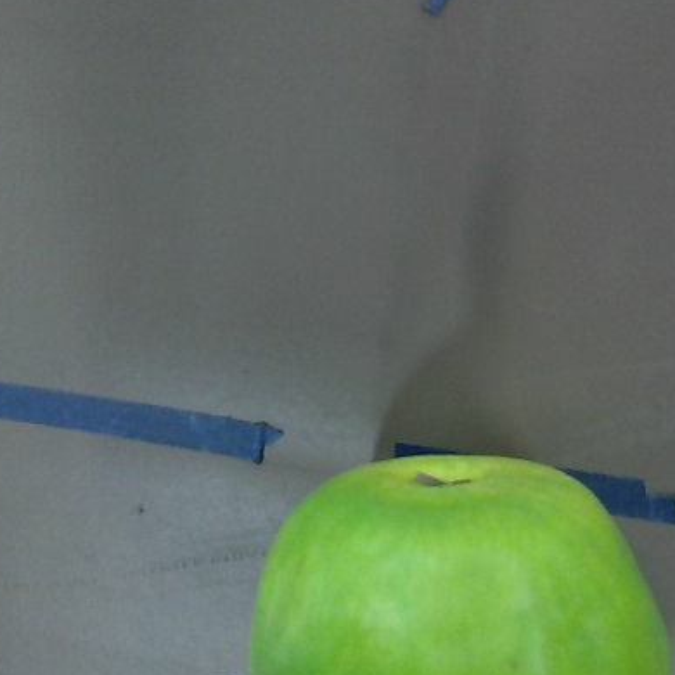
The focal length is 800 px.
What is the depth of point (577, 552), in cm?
13.6
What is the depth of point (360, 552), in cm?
13.4
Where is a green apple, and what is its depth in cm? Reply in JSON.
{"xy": [461, 656], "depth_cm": 12.5}
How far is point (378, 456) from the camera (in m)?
0.194
